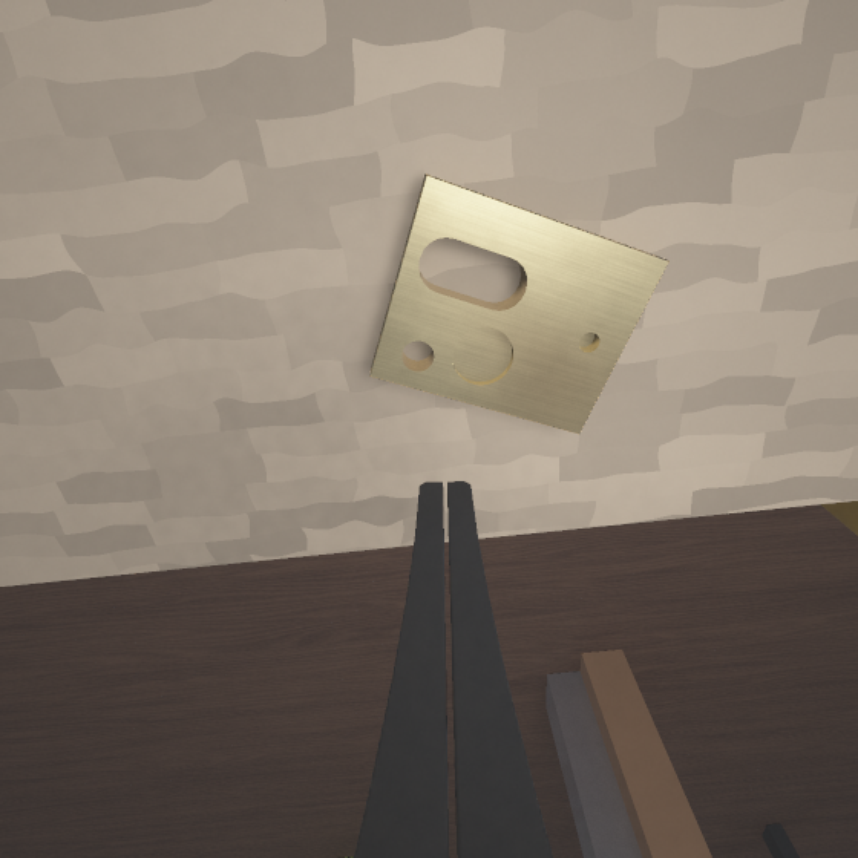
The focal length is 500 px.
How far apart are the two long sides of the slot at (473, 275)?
~2.5 cm
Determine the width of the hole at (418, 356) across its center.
~1.6 cm
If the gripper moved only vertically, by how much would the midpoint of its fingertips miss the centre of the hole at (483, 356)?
~3.5 cm
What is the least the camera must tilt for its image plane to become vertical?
~62°
